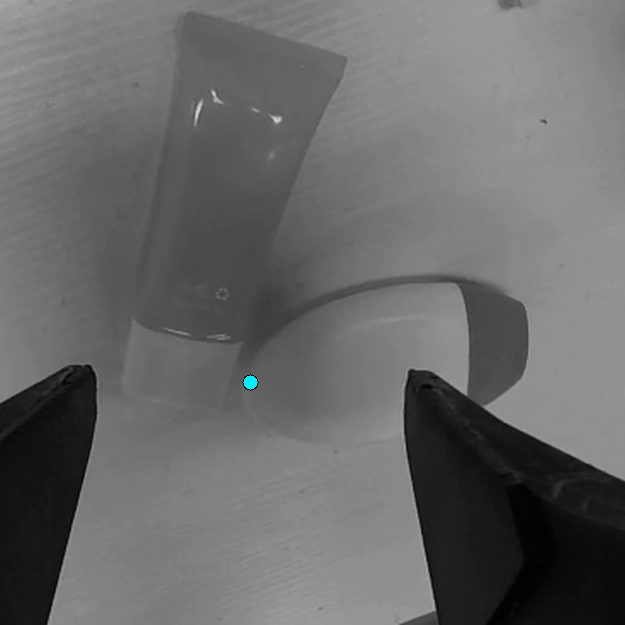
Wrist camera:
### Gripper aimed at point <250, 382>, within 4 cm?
no

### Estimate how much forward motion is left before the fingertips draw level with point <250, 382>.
approximately 4.4 cm

